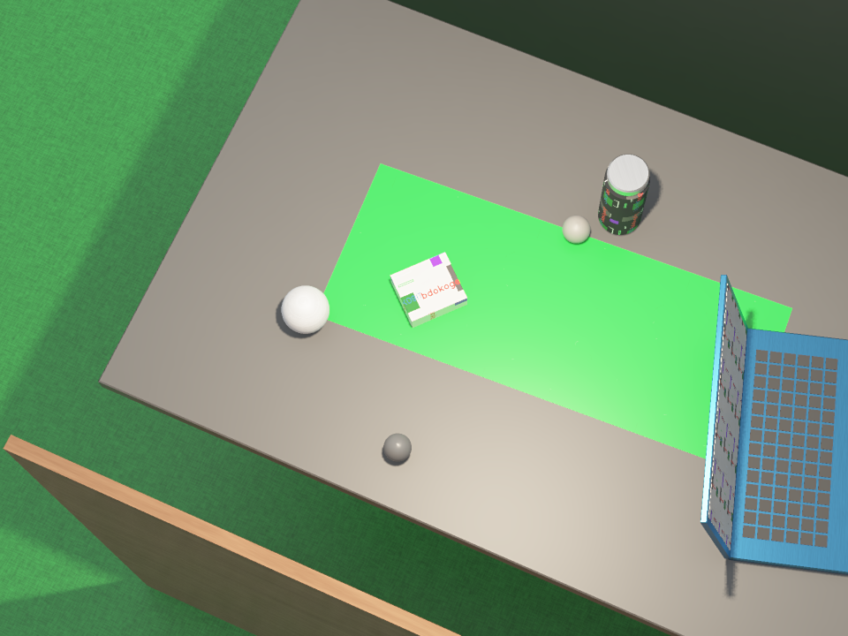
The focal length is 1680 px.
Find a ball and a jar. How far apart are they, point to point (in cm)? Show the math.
Ball: pixel (305, 309), depth ≈ 229.6 cm
Jar: pixel (624, 194), depth ≈ 225.4 cm
Gap across the image ≈ 45.7 cm
Depth gap = 229.6 - 225.4 = 4.2 cm
Total distance = sqrt(gap across the image^2 + depth gap^2) = sqrt(45.7^2 + 4.2^2) = 45.9 cm
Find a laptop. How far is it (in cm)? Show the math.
Position in the image: (776, 445)
Edge pixels: (772, 565), (791, 333)
Size in the image = sqrt((791 - 772)^2 + (565 - 333)^2) = 233 px
True size ≈ 32.3 cm
Depth = focal length * true size / size in the image = 1680 * 32.3 / 233 = 232.9 cm
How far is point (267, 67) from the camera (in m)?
2.49
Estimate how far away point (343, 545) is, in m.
3.08
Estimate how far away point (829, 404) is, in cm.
228.5
